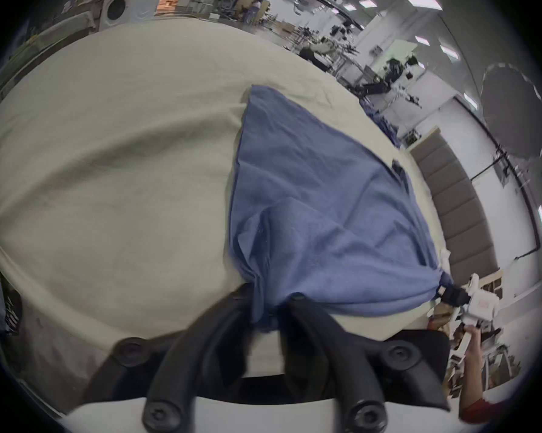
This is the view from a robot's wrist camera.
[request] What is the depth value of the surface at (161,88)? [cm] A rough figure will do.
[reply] approx. 13 centimeters
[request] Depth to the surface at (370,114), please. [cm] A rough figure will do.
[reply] approx. 66 centimeters
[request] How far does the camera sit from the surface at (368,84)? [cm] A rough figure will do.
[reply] approx. 184 centimeters
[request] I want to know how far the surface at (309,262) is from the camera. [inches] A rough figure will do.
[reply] approx. 5 inches
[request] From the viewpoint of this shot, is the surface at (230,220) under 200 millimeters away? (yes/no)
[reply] yes
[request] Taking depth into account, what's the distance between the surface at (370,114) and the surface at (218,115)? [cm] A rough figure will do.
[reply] approx. 84 centimeters
